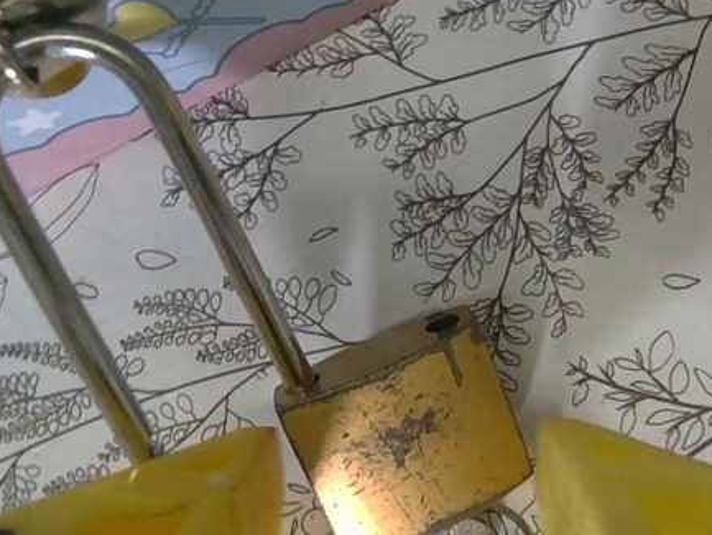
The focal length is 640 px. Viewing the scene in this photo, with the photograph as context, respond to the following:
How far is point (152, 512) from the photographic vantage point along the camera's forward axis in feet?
0.250

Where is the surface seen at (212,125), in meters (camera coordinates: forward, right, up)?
(0.112, -0.025, 0.025)

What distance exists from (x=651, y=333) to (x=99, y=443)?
3.63 inches

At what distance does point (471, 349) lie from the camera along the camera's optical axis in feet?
0.282

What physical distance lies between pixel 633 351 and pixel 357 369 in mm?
45

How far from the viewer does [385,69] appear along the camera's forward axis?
0.357 feet

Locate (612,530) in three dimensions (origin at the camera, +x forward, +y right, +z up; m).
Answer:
(0.062, 0.025, -0.026)

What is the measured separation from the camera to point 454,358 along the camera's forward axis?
0.282 ft

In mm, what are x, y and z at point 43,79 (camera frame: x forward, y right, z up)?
(75, -36, 22)

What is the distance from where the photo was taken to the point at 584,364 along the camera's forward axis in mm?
101

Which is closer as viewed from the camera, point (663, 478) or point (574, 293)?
point (663, 478)

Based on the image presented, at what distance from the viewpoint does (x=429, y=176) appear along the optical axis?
106 millimetres

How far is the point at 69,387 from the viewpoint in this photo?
0.370 feet

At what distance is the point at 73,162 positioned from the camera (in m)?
0.113

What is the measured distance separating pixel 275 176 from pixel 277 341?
33 millimetres

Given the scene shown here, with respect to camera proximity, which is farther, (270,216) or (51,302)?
(270,216)

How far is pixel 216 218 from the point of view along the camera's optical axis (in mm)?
82

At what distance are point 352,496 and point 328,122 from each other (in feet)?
0.195

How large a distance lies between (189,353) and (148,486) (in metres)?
0.035

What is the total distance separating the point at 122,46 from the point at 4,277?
0.203ft

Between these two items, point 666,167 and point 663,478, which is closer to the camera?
point 663,478
